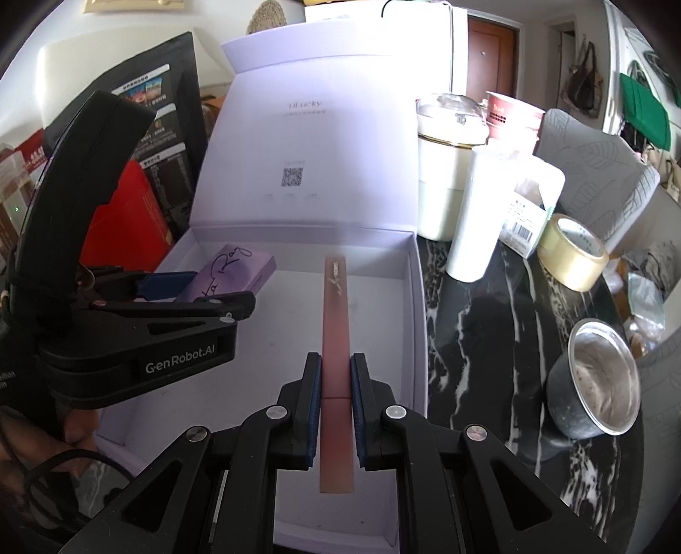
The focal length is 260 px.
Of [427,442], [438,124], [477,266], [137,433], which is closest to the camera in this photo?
[427,442]

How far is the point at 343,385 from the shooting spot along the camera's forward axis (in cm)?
10.6

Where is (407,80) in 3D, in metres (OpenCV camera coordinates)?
(0.073, -0.213, 0.220)

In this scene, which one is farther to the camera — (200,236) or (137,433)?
(200,236)

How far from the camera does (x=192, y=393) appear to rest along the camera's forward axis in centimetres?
17.2

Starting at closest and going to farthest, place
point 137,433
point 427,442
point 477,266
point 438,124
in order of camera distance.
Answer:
point 427,442
point 137,433
point 438,124
point 477,266

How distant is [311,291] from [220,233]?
10.9 cm

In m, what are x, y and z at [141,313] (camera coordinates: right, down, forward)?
(-0.085, 0.014, 0.089)

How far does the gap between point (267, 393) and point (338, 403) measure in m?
0.097

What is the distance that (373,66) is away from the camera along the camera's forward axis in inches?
8.95

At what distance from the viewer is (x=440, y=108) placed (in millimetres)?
202

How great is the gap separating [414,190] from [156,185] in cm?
27.0

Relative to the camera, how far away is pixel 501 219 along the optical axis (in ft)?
0.663

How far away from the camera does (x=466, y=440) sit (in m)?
0.059

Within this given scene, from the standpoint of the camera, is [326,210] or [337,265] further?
[326,210]

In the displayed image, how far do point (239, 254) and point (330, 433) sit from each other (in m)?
0.153

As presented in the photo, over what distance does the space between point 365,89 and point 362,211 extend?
14.3cm

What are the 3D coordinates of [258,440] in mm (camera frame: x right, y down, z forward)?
(-23, 45, 61)

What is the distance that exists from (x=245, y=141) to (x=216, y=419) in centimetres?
25.9

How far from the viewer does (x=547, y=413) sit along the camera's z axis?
0.471 feet

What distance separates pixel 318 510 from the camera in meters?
0.115

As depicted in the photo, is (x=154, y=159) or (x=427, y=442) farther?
(x=154, y=159)

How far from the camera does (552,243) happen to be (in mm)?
246
